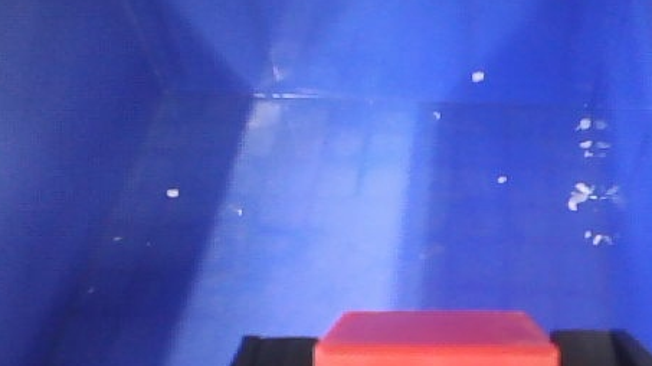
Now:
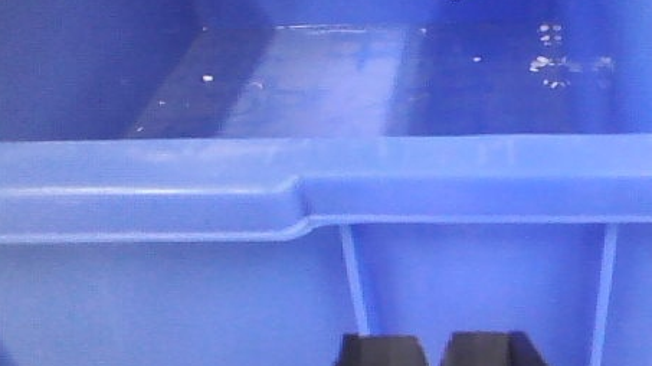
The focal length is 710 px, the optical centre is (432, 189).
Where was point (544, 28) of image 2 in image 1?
[586, 124]
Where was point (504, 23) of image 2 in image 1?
[536, 110]
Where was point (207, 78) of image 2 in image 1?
[172, 193]
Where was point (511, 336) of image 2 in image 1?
on the gripper
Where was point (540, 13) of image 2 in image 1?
[581, 102]
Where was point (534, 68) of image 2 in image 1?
[573, 204]
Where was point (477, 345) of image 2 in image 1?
on the gripper
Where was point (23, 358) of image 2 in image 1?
out of view
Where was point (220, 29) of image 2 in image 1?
[186, 95]
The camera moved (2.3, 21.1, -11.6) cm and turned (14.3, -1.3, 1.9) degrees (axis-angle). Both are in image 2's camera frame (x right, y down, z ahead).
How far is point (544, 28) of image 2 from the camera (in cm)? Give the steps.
Same point in image 1: (586, 124)
Lens distortion: small
With the camera's turn undone = (586, 124) rotated by (-14.3, 1.3, -1.9) degrees = (605, 297)
Shift in y = 297 − 28 = 269 px
Pixels from centre = 297 − 189 = 108 px
Depth = (focal length × move down − pixels from centre × move ahead) ÷ shift = (710 × 21.1 − 108 × (-11.6)) ÷ 269 = (14981 − (-1252.8)) ÷ 269 = 16233.8 ÷ 269 = 60.3 cm
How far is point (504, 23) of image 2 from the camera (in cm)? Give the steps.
Same point in image 1: (536, 110)
Lens distortion: small
With the camera's turn undone = (536, 110) rotated by (-14.3, 1.3, -1.9) degrees = (553, 284)
Shift in y = 284 − 23 = 261 px
Pixels from centre = 284 − 189 = 95 px
Depth = (focal length × move down − pixels from centre × move ahead) ÷ shift = (710 × 21.1 − 95 × (-11.6)) ÷ 261 = (14981 − (-1102)) ÷ 261 = 16083 ÷ 261 = 61.6 cm
